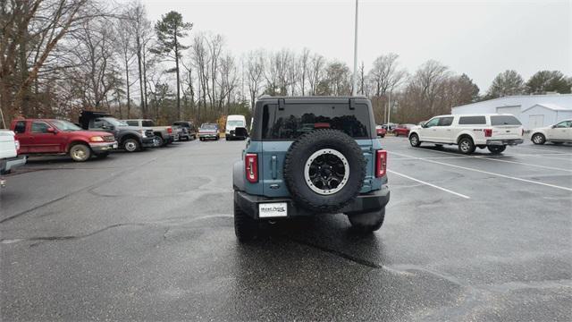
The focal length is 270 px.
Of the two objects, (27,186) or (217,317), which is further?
(27,186)

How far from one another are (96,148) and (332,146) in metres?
11.9

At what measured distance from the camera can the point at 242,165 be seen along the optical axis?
143 inches

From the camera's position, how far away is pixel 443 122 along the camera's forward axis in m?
14.4

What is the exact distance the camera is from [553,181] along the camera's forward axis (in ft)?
24.3

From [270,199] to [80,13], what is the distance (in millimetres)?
18723

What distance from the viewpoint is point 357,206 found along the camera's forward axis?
316cm

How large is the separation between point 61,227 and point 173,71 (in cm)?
4097

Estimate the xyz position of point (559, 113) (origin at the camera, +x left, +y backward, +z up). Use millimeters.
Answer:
(-32030, -31516, 5609)

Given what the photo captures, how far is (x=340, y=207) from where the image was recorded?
118 inches

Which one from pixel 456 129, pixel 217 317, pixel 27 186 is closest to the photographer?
pixel 217 317

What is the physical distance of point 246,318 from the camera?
220cm

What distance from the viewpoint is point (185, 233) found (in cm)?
396

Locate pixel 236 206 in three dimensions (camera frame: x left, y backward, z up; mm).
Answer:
(645, -3492, -587)

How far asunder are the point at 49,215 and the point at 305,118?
4853mm

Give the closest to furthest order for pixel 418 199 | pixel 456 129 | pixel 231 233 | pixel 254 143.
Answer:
pixel 254 143, pixel 231 233, pixel 418 199, pixel 456 129

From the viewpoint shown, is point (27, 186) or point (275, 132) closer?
point (275, 132)

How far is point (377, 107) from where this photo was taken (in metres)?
60.1

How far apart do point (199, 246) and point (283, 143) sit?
175 cm

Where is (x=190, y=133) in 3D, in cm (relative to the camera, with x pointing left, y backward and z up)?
(928, -2620, 266)

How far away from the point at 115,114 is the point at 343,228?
44.0m

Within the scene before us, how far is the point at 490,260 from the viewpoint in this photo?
312 centimetres
